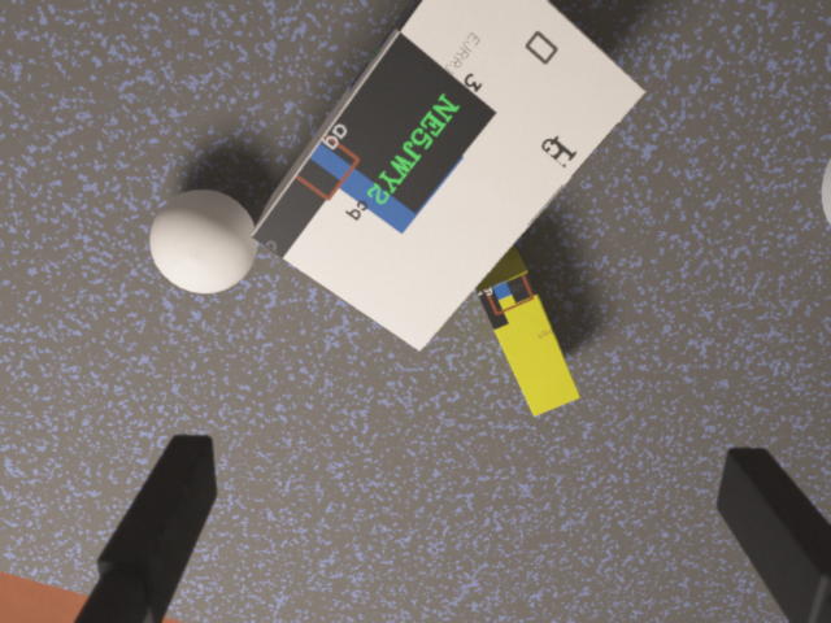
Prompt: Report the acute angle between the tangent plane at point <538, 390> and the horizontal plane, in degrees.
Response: 0

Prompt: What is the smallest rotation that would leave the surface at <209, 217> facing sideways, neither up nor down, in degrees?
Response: 40

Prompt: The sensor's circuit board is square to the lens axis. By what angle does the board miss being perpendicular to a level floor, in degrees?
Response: 65

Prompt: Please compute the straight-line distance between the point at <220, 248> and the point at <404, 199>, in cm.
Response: 10.2

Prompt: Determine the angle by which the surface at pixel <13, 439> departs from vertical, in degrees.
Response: 90

